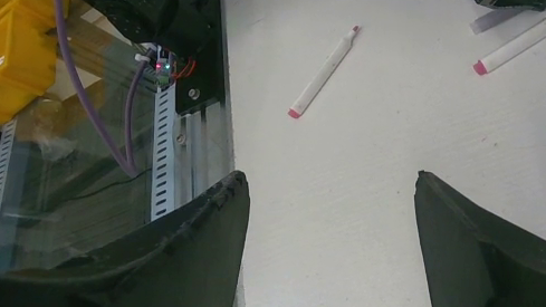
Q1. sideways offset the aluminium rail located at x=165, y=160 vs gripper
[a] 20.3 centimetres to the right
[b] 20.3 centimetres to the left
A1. [b] 20.3 centimetres to the left

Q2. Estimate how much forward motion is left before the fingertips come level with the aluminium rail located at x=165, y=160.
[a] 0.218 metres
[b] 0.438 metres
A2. [a] 0.218 metres

